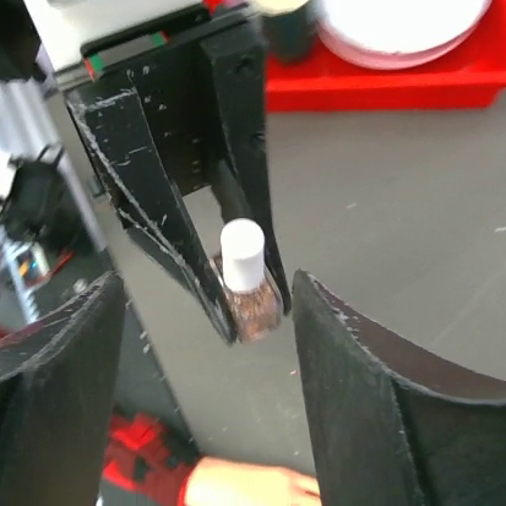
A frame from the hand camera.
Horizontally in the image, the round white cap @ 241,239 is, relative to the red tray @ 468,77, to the left.
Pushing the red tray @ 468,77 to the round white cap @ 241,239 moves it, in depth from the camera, closer
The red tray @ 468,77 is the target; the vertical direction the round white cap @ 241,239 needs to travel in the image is up.
